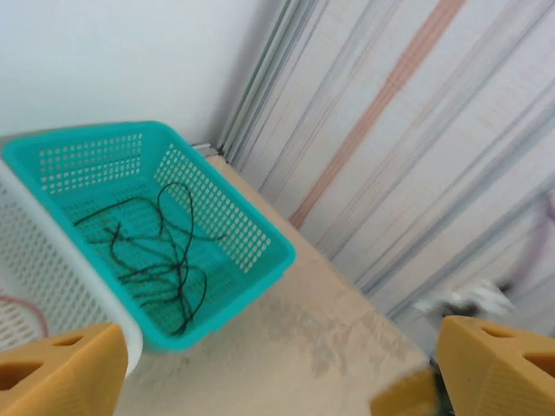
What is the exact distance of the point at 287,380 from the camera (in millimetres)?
503

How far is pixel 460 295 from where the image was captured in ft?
0.799

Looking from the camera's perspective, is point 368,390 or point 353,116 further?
point 353,116

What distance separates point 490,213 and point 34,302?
68.2 cm

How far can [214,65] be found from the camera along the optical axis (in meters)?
0.743

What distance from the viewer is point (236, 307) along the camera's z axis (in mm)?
424

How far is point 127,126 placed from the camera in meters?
0.571

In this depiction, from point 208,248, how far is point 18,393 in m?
0.546

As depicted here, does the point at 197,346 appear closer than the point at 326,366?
Yes

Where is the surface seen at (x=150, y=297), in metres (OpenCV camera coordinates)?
(-0.177, 0.126, 0.491)

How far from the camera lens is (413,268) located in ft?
2.313

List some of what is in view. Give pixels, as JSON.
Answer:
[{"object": "black cables", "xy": [166, 253]}]

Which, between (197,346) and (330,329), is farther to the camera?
(330,329)

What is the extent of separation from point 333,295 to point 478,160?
346mm

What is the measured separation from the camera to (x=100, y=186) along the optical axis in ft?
1.915

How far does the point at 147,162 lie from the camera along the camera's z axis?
0.634 meters

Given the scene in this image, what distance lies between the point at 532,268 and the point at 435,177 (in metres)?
0.216

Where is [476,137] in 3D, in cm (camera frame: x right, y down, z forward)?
(32.9, -11.6, 58.0)
